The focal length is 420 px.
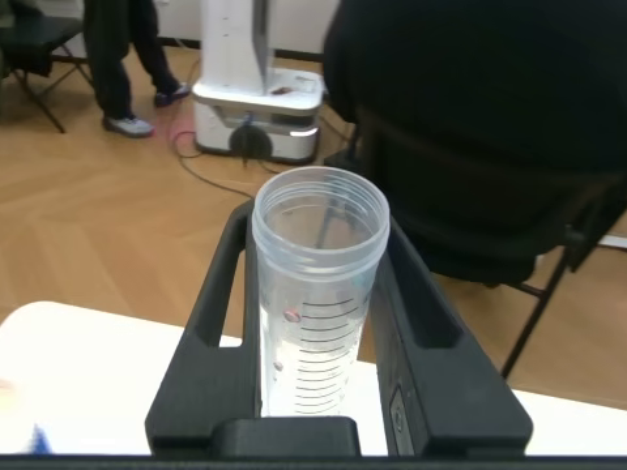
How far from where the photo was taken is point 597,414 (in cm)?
42.0

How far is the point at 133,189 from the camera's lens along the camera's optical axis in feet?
5.554

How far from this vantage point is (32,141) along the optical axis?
6.089 feet

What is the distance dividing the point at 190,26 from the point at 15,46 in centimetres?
145.7

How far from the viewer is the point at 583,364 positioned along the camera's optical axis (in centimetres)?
133.0

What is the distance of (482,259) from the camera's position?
0.919 m

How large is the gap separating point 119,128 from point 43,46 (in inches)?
18.01

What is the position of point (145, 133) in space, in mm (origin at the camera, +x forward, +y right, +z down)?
(1988, -821, -495)

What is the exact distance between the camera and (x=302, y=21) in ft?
9.571

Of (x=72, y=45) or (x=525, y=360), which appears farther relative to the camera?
(x=72, y=45)

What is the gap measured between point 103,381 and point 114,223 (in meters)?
1.305

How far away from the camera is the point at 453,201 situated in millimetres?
825

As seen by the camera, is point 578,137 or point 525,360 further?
point 525,360

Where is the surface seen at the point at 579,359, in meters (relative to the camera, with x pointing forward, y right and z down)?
(1.344, 0.798, 0.377)

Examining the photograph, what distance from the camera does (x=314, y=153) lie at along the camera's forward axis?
2001 mm

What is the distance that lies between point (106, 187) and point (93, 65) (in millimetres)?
596
